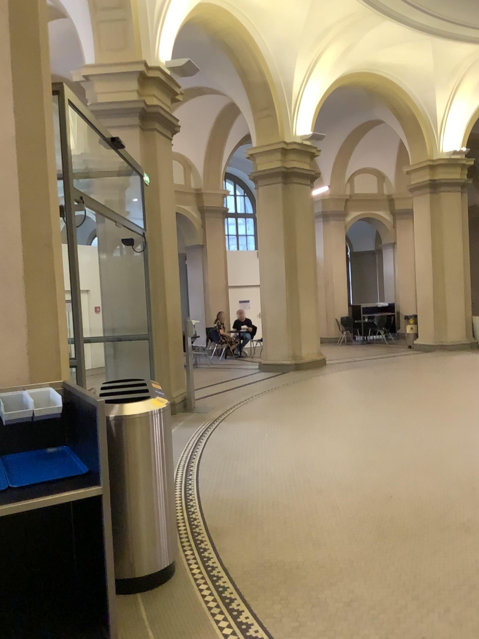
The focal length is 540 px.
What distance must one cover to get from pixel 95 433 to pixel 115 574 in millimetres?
1157

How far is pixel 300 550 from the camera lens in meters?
3.29

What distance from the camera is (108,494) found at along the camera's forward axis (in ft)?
7.32

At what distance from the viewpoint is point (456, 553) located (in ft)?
10.4

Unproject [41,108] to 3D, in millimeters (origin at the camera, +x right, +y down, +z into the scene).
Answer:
(-1116, -1191, 3044)

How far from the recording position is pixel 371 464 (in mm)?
4780

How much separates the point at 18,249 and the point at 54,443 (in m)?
1.03

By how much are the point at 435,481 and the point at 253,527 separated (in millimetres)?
1609

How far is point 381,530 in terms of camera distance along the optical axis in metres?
3.51

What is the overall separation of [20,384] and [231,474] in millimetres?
2357

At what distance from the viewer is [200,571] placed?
311 cm

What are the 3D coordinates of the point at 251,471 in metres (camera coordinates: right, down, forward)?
(0.11, 1.33, 4.75)

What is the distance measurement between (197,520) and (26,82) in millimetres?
2952

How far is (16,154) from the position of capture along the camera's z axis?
9.26ft

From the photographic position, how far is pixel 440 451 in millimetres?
4987

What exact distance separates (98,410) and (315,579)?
63.6 inches

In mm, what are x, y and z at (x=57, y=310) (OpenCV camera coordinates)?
(-1060, -52, 3141)

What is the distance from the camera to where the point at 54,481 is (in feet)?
7.15
